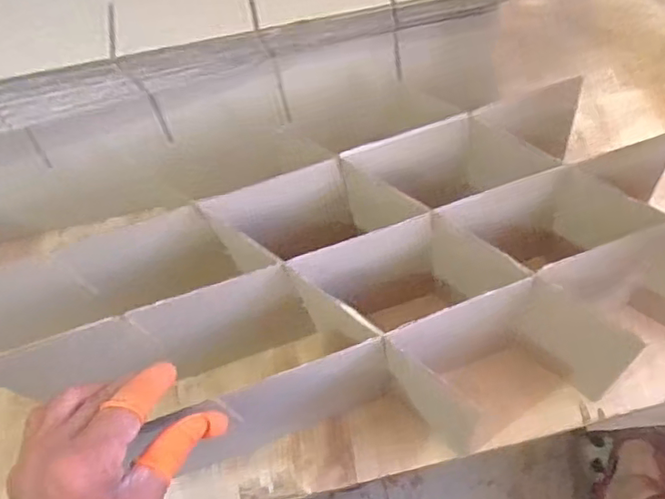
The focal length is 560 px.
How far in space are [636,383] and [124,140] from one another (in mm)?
522

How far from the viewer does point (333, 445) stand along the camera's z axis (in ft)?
1.551

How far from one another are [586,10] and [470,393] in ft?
1.668

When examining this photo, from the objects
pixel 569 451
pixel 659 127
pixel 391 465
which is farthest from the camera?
pixel 569 451

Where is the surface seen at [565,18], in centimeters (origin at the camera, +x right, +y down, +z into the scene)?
(28.8, -28.4, 66.8)

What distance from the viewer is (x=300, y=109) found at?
56.8 cm

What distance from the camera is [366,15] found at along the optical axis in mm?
487

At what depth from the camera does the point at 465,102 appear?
0.557m

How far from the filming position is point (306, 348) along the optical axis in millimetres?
527

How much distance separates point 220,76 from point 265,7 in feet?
0.239

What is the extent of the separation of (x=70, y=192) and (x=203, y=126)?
0.492ft

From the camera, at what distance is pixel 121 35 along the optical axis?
49.3cm

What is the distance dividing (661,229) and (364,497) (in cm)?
53.7

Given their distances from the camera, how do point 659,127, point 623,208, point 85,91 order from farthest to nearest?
1. point 659,127
2. point 85,91
3. point 623,208

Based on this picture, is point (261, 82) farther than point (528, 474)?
No

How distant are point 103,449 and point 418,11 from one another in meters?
0.406

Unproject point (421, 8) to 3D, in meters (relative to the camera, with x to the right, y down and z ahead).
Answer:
(0.078, -0.206, 0.486)

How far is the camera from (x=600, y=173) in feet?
1.468

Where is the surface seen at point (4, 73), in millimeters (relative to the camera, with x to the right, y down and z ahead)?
(-248, -134, 484)

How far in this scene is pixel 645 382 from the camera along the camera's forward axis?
446 mm

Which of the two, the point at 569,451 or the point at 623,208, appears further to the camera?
the point at 569,451

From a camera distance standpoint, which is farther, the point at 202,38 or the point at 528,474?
the point at 528,474

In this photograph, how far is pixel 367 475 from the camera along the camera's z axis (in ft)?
1.489
